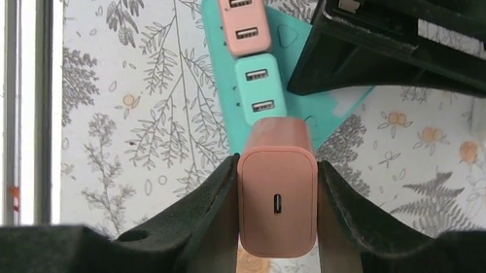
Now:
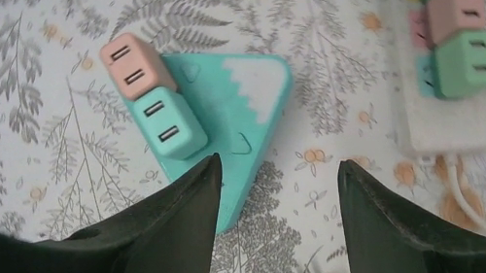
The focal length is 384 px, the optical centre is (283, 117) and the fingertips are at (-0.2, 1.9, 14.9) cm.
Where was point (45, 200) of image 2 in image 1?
[137, 109]
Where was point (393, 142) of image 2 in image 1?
[466, 121]
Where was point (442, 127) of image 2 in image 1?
out of view
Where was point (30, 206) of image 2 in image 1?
[122, 112]
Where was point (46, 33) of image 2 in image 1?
out of view
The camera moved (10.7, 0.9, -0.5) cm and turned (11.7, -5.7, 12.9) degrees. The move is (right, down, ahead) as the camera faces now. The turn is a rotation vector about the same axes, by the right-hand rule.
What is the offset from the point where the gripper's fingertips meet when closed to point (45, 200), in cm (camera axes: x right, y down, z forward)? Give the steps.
Match in image 1: (137, 109)
Lens distortion: small
Corrected for the turn = (137, 109) rotated by (-11.7, 5.7, -12.9) degrees = (187, 215)
Parallax in x = 187 - 45 = 142 px
Pixels from centre = 187 - 283 = -96 px
Depth = (focal length * move right - pixels from centre * move ahead) / parallax = (384 * 10.7 - (-96) * (-0.5)) / 142 = (4108.8 - 48) / 142 = 4060.8 / 142 = 28.6 cm
Right of the camera: about -18.0 cm
Down from the camera: about 6.2 cm
From the fingertips = (right, down, depth) - fingertips = (-18.0, 6.2, 28.6) - (-0.2, 1.9, 14.9) = (-17.8, 4.3, 13.7) cm
Between the fingers? no
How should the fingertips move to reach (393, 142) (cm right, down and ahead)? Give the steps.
Match in image 1: (466, 121)
Lens distortion: small
Corrected for the turn = (466, 121) rotated by (-11.7, 5.7, -12.9) degrees = (523, 154)
Parallax in x = 523 - 393 = 130 px
Pixels from centre = 523 - 283 = 240 px
Depth = (focal length * move right - pixels from centre * move ahead) / parallax = (384 * 10.7 - 240 * (-0.5)) / 130 = (4108.8 - (-120)) / 130 = 4228.8 / 130 = 32.5 cm
Right of the camera = (x - centre x) * depth / focal length = (393 - 283) * 32.5 / 384 = 9.3 cm
Down from the camera = (y - centre y) * depth / focal length = (142 - 117) * 32.5 / 384 = 2.1 cm
From the fingertips = (right, down, depth) - fingertips = (9.3, 2.1, 32.5) - (-0.2, 1.9, 14.9) = (9.5, 0.2, 17.6) cm
Between the fingers? no
